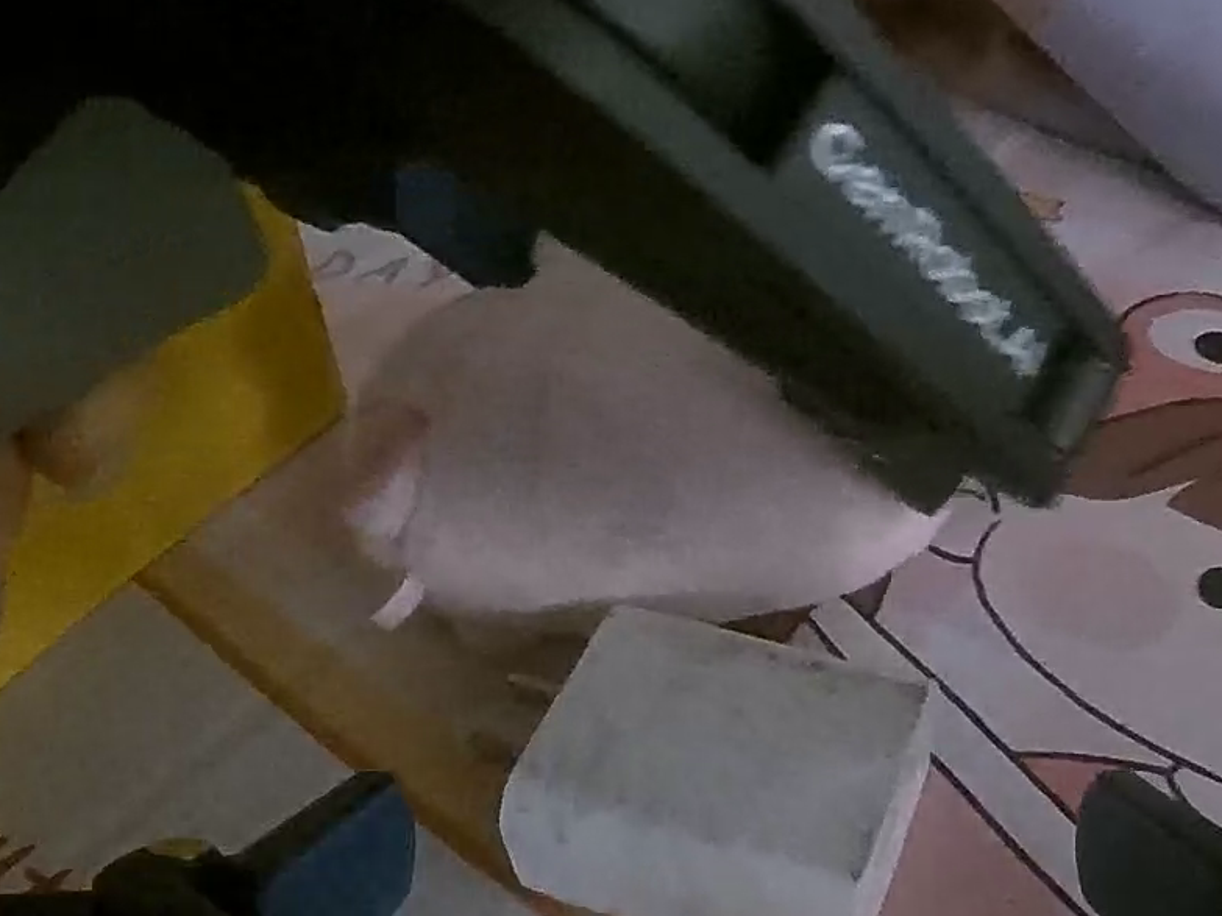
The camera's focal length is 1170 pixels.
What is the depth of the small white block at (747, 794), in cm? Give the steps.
Real span: about 5.3 cm
Endpoints: (537, 731), (905, 842)
Span in the image = sqrt((905 - 537)^2 + (842 - 731)^2) = 384 px
Depth = focal length * real span / span in the image = 1170 * 5.3 / 384 = 16.1 cm
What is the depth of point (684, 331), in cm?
16.8
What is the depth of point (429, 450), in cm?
17.8
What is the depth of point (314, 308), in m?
0.25
